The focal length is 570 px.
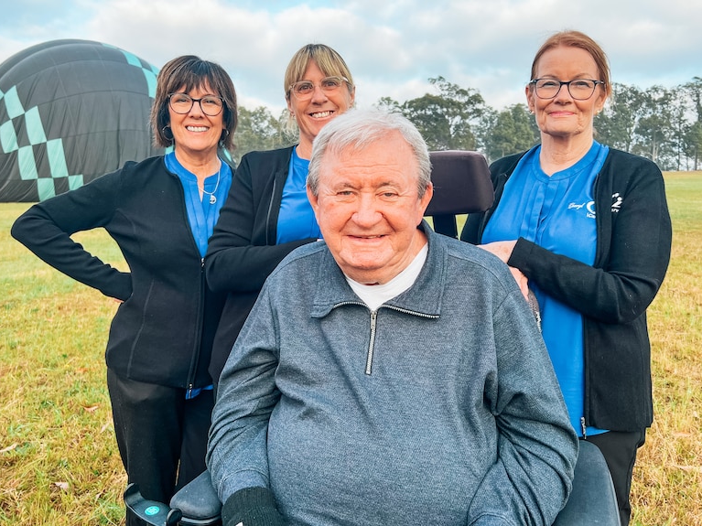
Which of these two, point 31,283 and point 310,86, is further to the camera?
point 31,283

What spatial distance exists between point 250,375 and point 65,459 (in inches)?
93.3

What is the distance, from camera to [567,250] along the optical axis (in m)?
2.04

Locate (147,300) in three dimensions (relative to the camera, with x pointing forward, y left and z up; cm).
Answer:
(243, 87, -16)

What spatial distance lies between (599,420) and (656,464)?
6.22 ft

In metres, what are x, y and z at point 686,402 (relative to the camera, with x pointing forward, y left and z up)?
(4.21, -2.44, -1.01)

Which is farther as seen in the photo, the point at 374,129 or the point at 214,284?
the point at 214,284

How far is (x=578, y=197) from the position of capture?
208 centimetres

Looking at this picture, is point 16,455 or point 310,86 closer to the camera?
point 310,86

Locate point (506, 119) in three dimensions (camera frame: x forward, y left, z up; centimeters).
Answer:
(6924, -1870, 1728)

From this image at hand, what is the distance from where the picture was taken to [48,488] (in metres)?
3.26

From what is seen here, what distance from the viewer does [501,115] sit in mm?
69724

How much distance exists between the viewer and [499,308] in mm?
1727

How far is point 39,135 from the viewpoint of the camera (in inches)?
748

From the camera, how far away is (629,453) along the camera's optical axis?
6.78ft

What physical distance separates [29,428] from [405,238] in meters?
3.45

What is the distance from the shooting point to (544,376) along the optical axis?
5.53ft

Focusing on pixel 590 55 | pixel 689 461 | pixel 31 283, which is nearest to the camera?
pixel 590 55

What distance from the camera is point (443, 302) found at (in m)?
1.77

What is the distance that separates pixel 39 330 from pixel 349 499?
566 centimetres

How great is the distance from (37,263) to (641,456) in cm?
1045

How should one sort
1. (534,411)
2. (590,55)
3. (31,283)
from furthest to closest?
(31,283) > (590,55) > (534,411)

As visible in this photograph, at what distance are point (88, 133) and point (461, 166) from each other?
64.6ft
